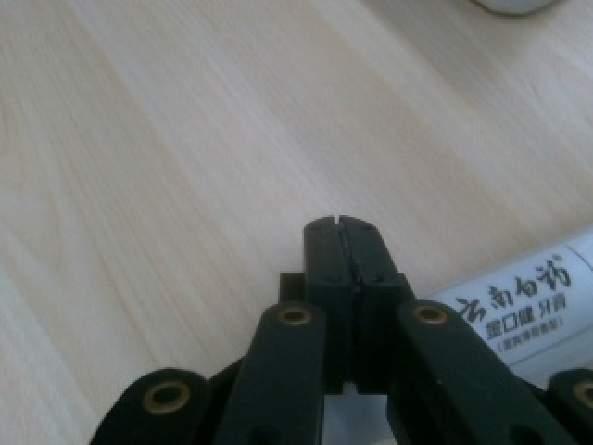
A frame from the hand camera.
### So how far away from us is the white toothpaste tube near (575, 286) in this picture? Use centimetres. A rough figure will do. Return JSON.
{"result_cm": 11}

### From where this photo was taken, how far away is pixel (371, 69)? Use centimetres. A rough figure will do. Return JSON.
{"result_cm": 16}

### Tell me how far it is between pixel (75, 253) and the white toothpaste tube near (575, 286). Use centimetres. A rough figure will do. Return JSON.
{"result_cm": 15}

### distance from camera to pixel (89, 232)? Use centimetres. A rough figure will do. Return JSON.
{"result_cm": 13}

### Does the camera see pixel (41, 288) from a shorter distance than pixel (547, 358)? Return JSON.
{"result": false}

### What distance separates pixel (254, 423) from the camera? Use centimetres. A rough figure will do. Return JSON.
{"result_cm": 5}

